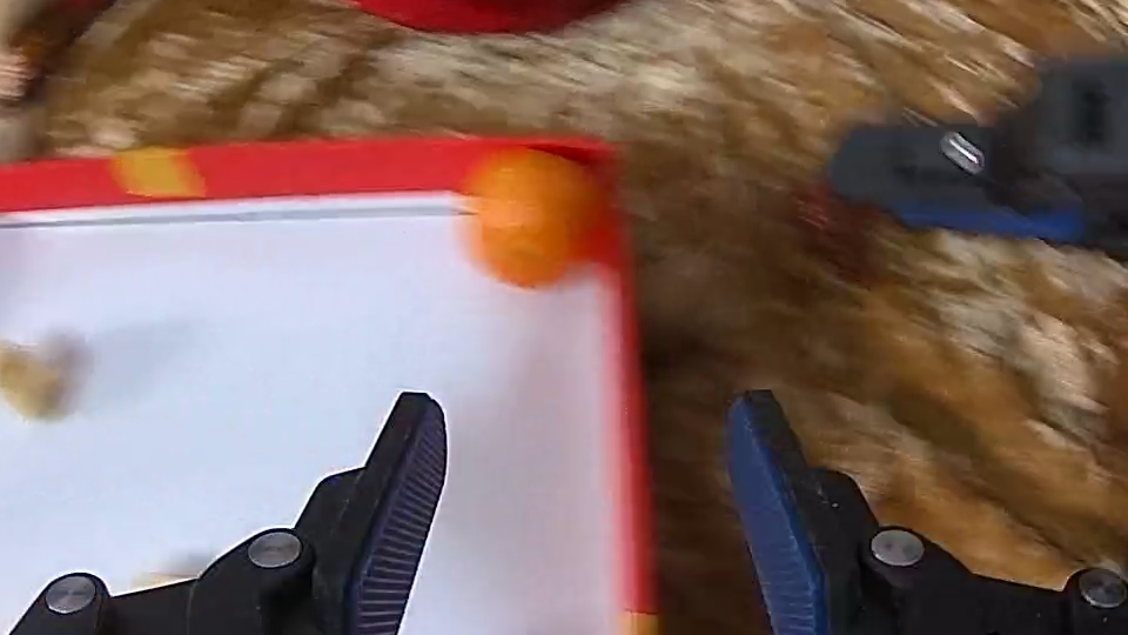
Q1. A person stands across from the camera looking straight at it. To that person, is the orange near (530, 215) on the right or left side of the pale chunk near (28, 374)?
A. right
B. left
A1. B.

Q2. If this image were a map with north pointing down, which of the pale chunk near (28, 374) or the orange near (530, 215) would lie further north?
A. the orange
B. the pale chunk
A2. B.

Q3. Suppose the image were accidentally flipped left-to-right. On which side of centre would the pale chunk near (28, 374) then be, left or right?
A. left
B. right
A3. B.

